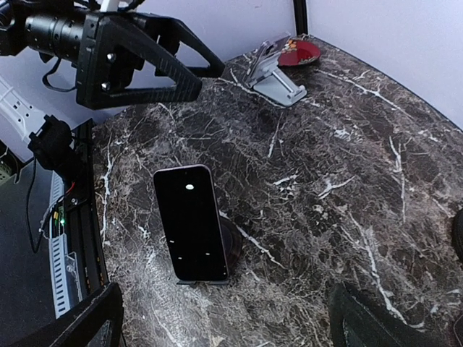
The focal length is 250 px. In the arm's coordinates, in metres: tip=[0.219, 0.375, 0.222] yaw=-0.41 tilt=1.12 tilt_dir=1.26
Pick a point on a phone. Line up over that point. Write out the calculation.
Phone: at (185, 195)
Where the gripper would land: (260, 325)
Error right in the picture ~ -0.067 m
Error up in the picture ~ 0.132 m
Picture right, in the arm's axes = (cos(yaw), sin(yaw)) = (cos(-0.41), sin(-0.41)) = (0.917, -0.399)
Picture up, in the arm's axes = (-sin(yaw), cos(yaw)) = (0.399, 0.917)
Move = error right * picture right + error up * picture up = -0.067 * (0.917, -0.399) + 0.132 * (0.399, 0.917) = (-0.009, 0.148) m
Goal = tip + move = (0.219, 0.375) + (-0.009, 0.148) = (0.210, 0.523) m
Length of the move = sqrt((-0.009)**2 + 0.148**2) = 0.148 m
Already lined up (within 0.02 m)? 0.148 >= 0.02, so no
